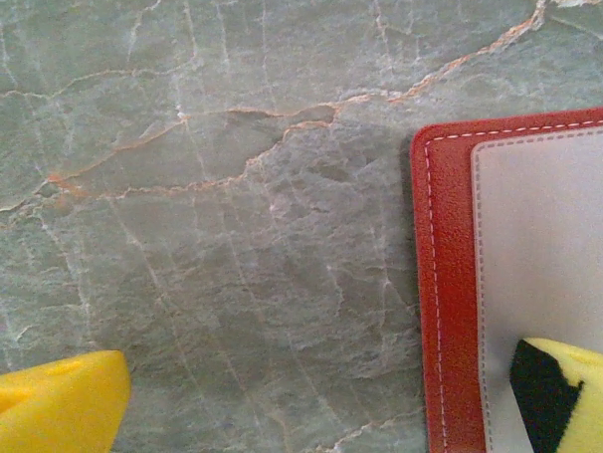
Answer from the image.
Input: The wallet located at (524,199) is on the left or the right of the end effector?
1: left
2: right
Output: 2
Input: What's the remaining forward stroke to the wallet located at (524,199)?
1: 17 millimetres
2: 31 millimetres
Output: 1
